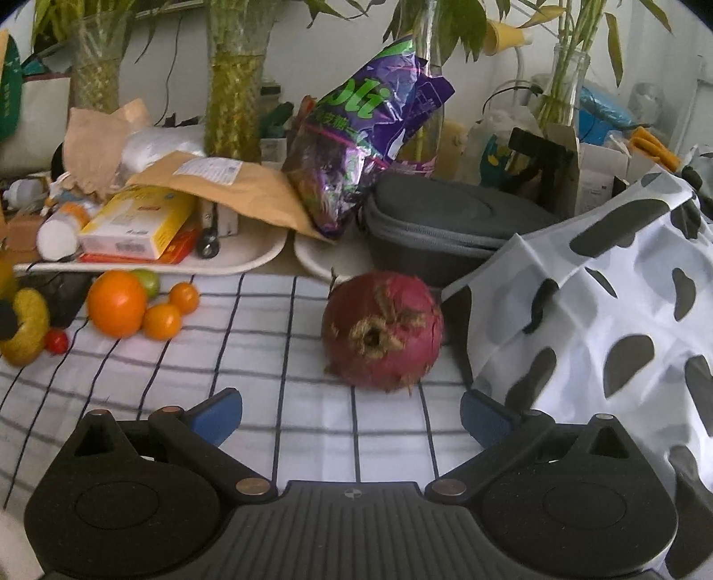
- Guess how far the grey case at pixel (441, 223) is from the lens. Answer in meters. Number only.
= 0.249
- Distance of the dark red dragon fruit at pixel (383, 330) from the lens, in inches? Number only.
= 7.0
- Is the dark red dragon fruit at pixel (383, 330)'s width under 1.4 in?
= No
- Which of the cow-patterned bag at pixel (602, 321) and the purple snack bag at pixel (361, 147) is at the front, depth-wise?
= cow-patterned bag
